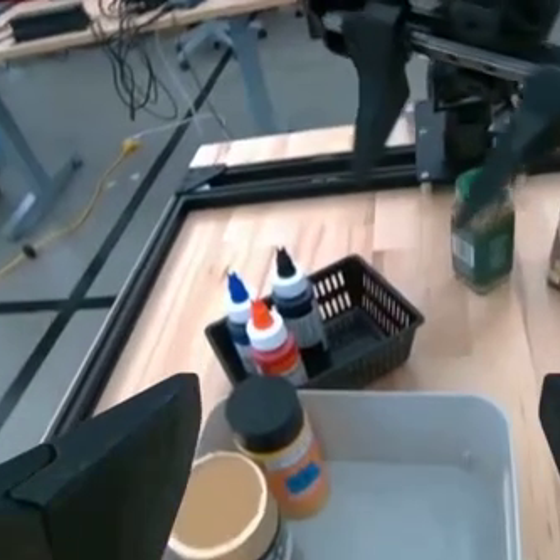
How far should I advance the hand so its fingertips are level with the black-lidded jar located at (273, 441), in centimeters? 17.6 cm
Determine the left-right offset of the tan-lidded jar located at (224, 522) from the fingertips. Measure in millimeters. 62 mm left
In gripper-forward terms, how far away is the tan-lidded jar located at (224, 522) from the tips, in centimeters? 12.6 cm
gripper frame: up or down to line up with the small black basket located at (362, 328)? down
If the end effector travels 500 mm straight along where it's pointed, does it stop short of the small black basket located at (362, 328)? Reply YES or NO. NO
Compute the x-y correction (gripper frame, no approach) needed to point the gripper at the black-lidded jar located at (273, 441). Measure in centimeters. 4.1 cm left; 12.7 cm down
